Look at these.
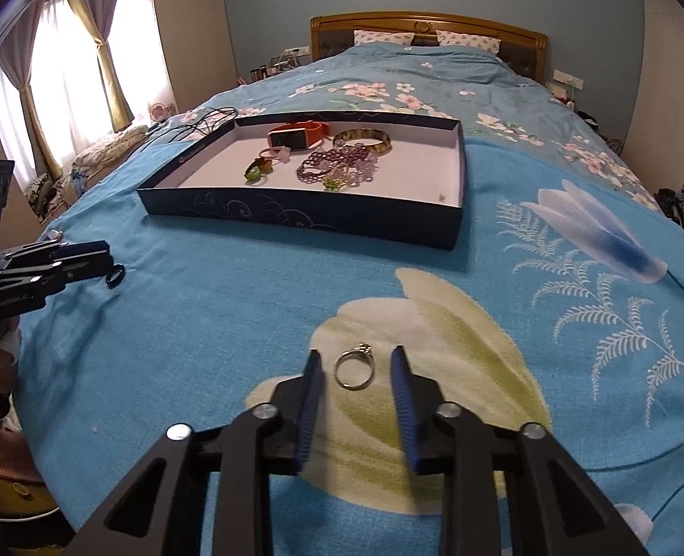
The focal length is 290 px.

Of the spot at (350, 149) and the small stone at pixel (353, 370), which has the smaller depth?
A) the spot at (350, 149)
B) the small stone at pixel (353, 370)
B
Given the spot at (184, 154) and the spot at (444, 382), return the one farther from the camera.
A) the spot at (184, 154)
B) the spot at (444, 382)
A
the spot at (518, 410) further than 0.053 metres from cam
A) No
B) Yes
B
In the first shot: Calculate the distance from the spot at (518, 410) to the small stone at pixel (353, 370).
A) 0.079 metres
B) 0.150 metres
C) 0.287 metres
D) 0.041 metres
A
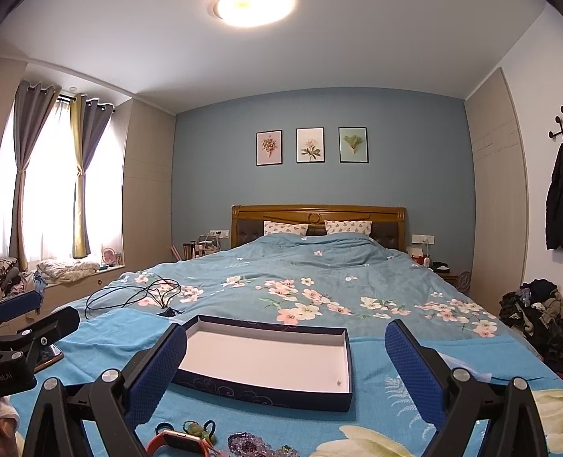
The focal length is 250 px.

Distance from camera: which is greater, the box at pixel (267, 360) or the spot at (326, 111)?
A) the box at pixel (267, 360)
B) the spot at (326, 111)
B
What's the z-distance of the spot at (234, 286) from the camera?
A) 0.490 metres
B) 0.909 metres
B
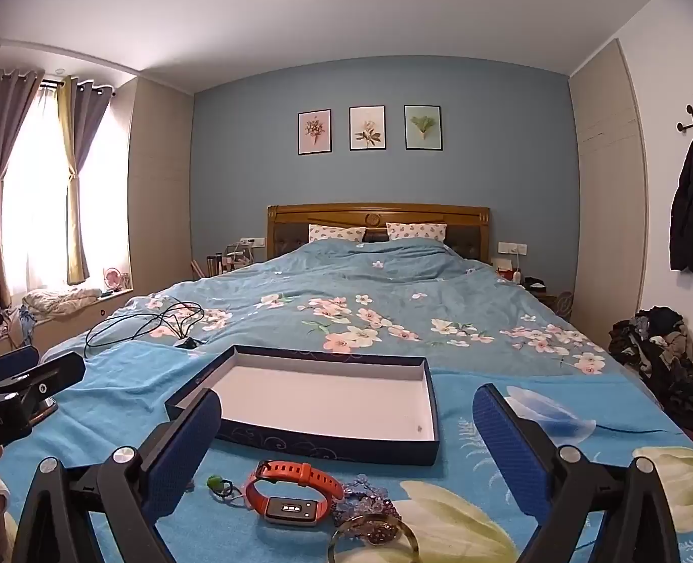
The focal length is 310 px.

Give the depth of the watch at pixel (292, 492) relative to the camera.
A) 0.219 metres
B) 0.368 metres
A
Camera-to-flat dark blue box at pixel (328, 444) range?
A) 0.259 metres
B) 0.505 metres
A
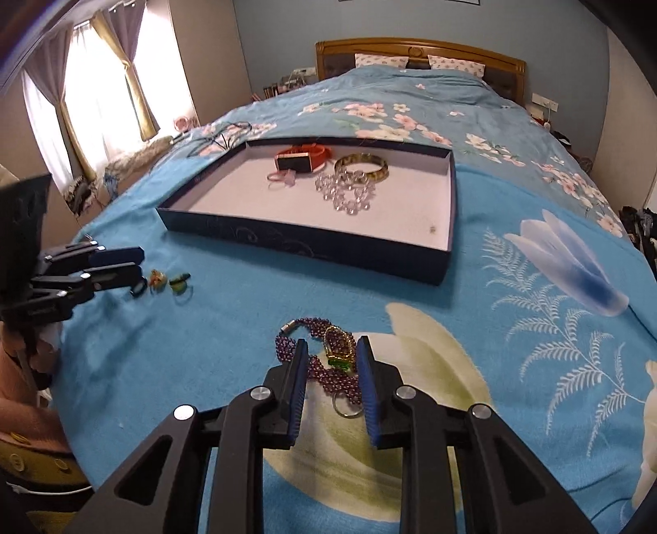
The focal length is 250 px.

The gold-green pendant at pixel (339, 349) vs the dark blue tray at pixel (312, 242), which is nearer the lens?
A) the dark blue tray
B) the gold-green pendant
B
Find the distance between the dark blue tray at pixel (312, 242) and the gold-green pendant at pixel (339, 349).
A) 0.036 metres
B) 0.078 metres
B
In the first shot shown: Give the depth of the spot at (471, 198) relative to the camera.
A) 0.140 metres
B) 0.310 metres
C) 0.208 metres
C
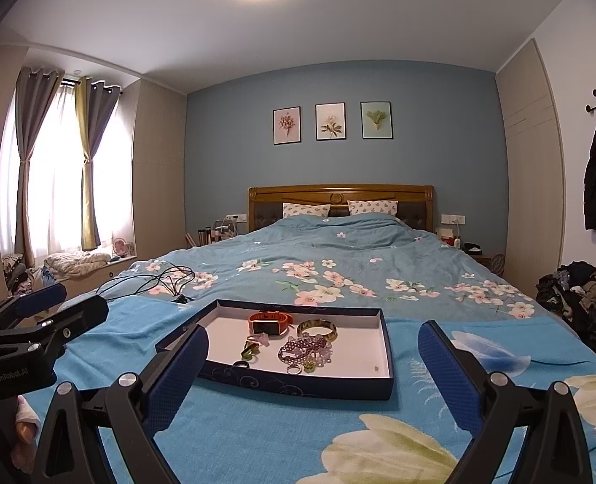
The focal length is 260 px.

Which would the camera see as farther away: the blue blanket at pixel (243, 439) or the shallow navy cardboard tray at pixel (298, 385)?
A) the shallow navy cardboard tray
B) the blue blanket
A
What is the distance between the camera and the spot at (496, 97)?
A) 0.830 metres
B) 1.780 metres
B
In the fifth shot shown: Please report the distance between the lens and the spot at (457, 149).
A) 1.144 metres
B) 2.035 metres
B
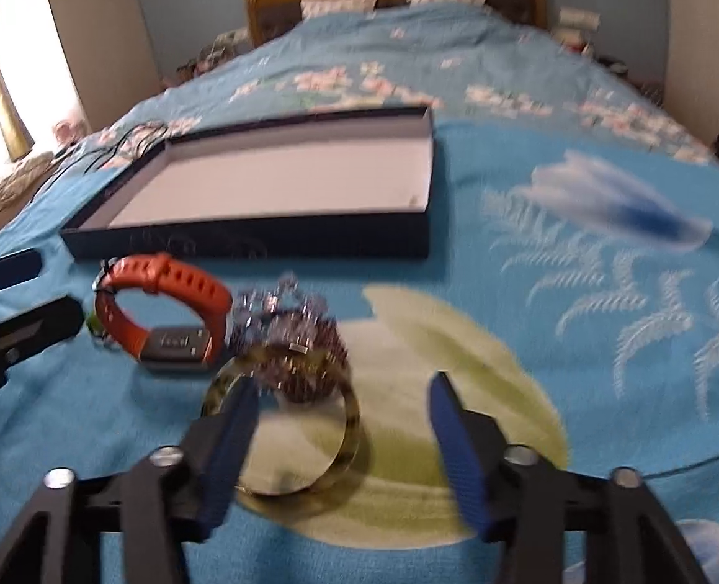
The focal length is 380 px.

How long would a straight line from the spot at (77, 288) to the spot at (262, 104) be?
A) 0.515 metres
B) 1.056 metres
A
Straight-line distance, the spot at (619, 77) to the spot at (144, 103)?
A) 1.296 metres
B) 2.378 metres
B
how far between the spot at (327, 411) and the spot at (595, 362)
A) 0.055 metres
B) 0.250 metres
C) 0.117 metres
C
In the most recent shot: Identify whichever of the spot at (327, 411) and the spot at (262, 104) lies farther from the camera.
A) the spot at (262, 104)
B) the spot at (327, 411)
A
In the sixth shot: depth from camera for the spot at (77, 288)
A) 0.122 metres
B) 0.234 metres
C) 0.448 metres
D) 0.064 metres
B
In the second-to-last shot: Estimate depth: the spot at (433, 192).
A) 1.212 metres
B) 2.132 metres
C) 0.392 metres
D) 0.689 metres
B
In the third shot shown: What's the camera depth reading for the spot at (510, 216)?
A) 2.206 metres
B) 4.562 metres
A
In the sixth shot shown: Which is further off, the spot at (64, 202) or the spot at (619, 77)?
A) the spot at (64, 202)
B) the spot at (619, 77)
B
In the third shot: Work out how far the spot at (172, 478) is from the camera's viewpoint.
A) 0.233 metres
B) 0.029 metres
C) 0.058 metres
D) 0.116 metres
C
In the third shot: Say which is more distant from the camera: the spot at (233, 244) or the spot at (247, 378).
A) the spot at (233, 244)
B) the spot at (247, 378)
A
